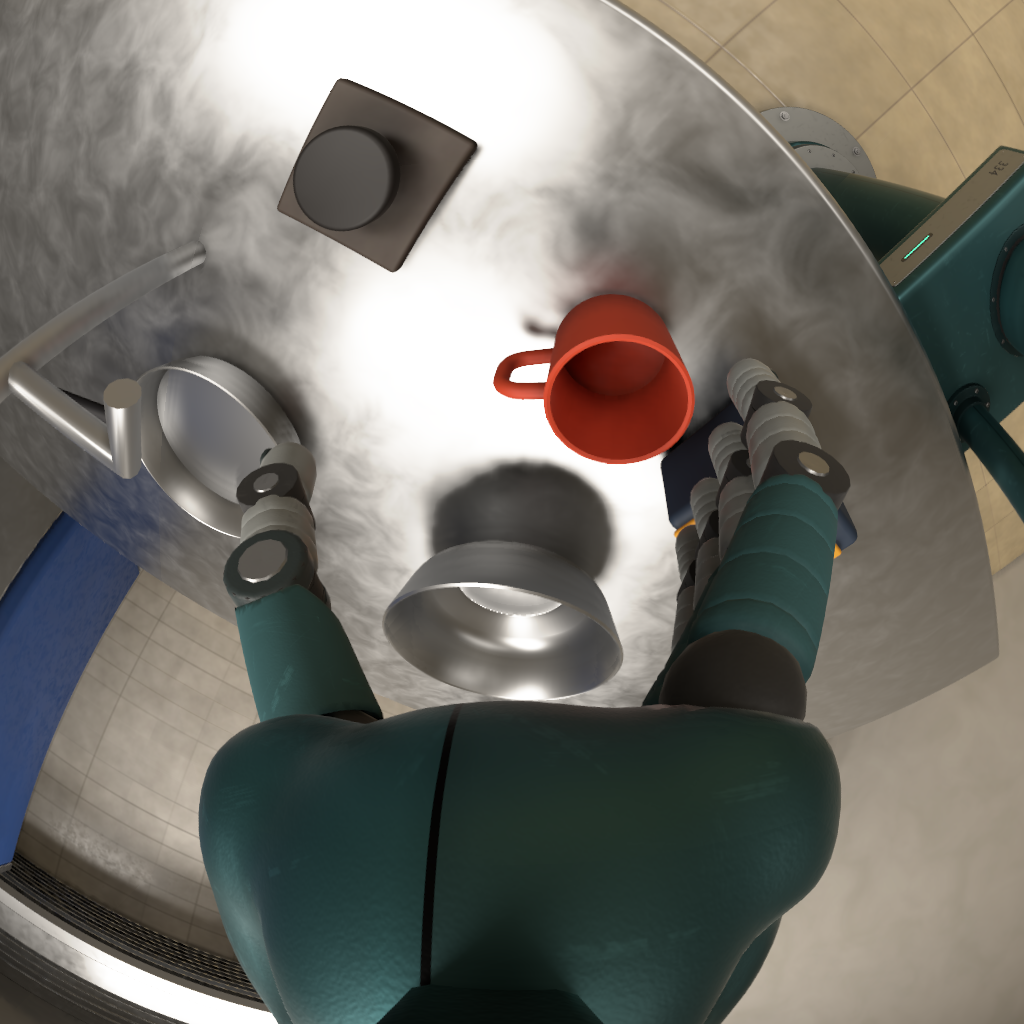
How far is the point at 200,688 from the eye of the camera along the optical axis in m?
2.265

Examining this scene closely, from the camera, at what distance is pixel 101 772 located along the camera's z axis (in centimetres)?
154.4

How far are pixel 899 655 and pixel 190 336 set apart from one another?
1.136 metres

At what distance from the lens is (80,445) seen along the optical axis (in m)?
0.159

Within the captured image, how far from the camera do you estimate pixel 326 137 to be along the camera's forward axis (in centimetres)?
18.1

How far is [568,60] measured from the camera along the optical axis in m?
0.170

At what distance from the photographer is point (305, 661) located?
7.6 cm

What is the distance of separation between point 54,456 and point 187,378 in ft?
1.722

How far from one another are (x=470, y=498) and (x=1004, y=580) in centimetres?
313.6

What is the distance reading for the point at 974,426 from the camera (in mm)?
316

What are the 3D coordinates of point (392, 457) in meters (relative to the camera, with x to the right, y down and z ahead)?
(-0.115, -0.052, 0.420)

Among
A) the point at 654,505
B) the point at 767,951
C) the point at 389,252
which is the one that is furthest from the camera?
the point at 654,505

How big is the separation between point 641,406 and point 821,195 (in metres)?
0.210

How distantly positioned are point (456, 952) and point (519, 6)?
35.4 cm

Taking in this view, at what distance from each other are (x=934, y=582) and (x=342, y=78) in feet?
2.764

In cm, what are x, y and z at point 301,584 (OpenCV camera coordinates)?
(-4.8, 1.7, 9.5)

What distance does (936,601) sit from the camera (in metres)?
0.460

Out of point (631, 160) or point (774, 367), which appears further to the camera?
point (774, 367)

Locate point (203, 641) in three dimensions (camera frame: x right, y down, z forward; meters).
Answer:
(-2.074, 0.871, 2.439)

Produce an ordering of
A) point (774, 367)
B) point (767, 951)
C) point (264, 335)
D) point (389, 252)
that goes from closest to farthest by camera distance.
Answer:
1. point (767, 951)
2. point (389, 252)
3. point (774, 367)
4. point (264, 335)

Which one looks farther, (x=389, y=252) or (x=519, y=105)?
(x=389, y=252)

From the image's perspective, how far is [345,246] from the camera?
0.869ft

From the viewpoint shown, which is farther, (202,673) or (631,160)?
(202,673)
